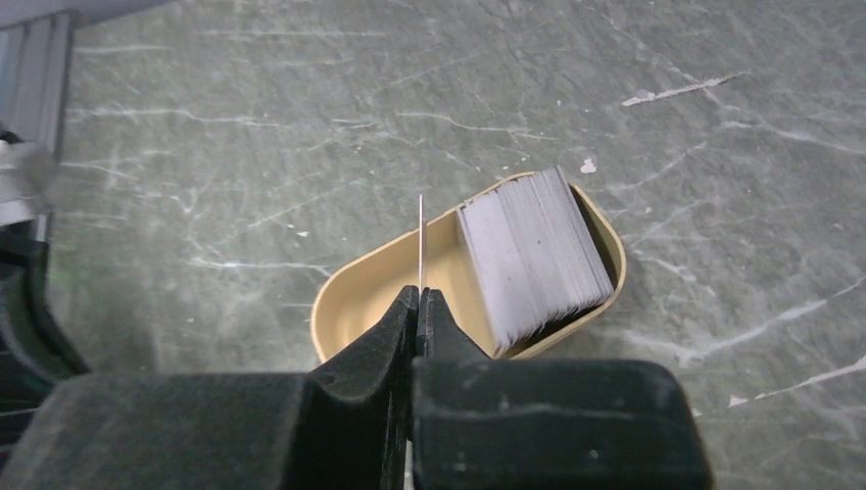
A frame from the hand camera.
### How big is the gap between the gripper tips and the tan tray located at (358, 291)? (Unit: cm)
15.4

